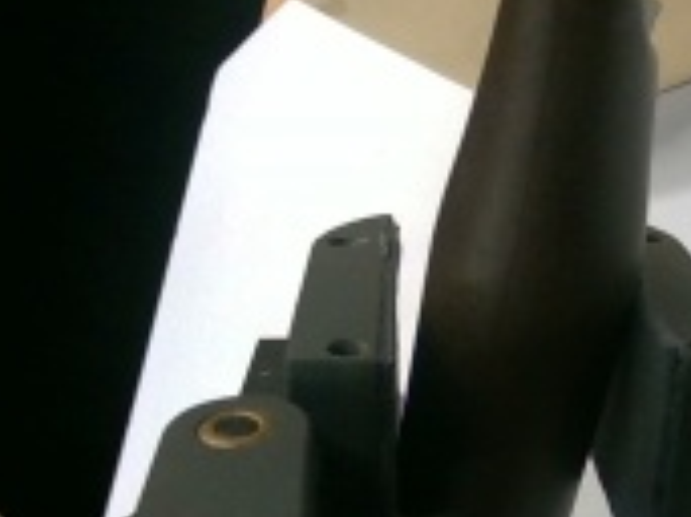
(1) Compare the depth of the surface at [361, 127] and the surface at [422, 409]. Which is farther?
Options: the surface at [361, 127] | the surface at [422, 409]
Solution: the surface at [361, 127]
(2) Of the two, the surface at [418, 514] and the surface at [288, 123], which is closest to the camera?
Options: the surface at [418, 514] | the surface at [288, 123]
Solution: the surface at [418, 514]
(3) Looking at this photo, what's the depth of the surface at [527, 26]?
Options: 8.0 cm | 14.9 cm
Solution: 8.0 cm
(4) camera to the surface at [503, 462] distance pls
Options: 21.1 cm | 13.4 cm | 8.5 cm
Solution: 8.5 cm
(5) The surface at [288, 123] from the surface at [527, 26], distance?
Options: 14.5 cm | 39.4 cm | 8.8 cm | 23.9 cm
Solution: 39.4 cm
